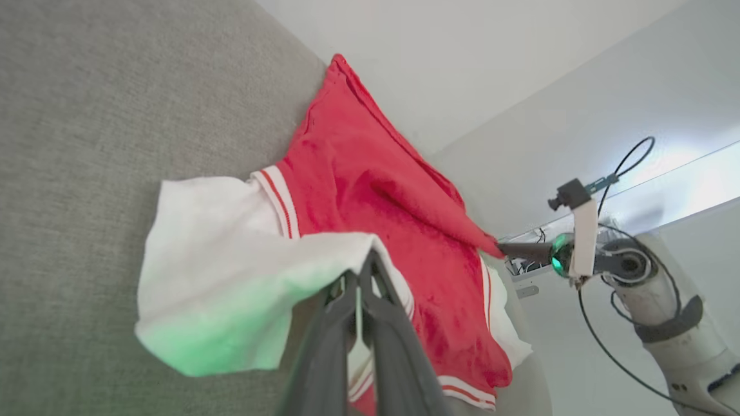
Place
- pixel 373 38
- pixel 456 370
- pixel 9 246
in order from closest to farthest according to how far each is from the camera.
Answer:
pixel 9 246 < pixel 456 370 < pixel 373 38

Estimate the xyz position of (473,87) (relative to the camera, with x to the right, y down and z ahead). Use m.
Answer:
(0.215, -0.251, 0.673)

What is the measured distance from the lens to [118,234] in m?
0.120

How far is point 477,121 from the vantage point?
2.562 ft

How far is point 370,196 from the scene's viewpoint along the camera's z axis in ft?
0.900

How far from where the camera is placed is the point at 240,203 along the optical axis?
15.8 centimetres

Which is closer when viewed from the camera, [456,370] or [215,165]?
[215,165]

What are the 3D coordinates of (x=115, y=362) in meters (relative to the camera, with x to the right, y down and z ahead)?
(-0.091, 0.055, 0.107)

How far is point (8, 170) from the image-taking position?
0.332 ft

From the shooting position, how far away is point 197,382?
125 millimetres

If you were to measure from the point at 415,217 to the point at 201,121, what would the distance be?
8.42 inches

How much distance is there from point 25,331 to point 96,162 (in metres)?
0.066

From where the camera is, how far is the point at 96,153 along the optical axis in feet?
0.410

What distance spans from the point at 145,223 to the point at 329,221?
103 millimetres

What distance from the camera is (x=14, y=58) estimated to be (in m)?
0.115

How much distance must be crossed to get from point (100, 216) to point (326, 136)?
16.1cm

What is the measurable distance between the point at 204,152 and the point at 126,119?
0.036 metres

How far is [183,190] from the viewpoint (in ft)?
0.460

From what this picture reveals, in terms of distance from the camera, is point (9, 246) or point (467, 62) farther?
point (467, 62)

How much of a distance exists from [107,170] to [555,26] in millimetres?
704

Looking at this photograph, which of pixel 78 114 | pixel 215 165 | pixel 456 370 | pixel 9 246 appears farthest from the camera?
pixel 456 370

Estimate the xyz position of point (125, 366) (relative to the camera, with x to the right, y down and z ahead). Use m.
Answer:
(-0.088, 0.057, 0.109)
